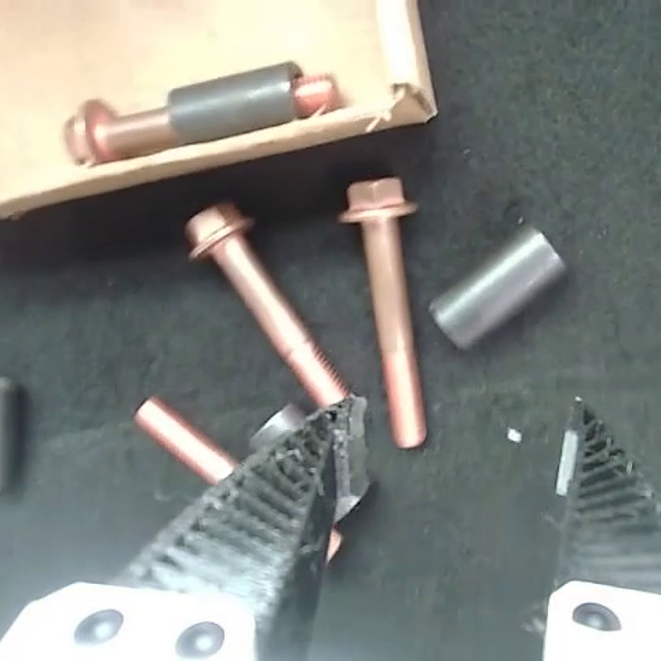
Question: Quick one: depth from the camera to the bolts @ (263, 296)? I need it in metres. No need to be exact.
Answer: It's roughly 0.17 metres from the lens.

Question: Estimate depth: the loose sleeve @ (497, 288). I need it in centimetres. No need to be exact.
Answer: Its depth is about 16 centimetres.

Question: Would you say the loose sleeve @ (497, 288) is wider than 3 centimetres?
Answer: No

